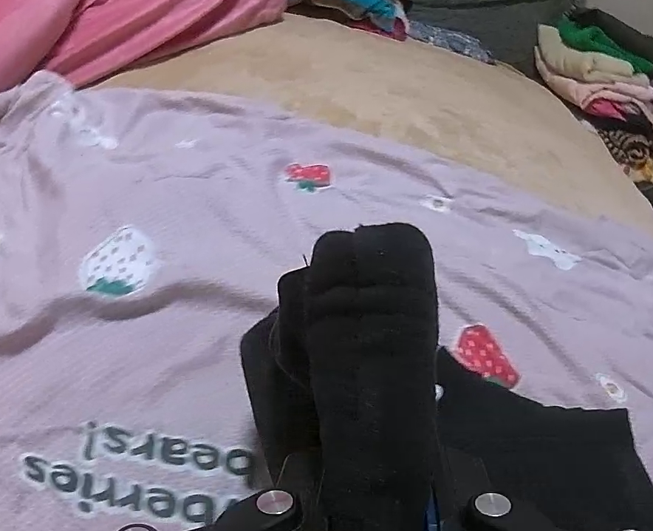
[INFO] the spot at (544, 77) → the spot at (42, 425) length (inches): 75.5
[INFO] the spot at (42, 425) distance to camera (inches): 8.4
[INFO] the spot at (456, 338) observed depth (inches): 14.0
[INFO] range to the spot at (368, 268) (inches): 3.7
[INFO] the spot at (544, 77) to the spot at (535, 319) depth separation (inches): 46.9
[INFO] real distance the spot at (642, 10) to the spot at (233, 336) (inches): 96.0
[INFO] extra depth of the spot at (642, 10) over the spot at (233, 336) (inches): 50.8
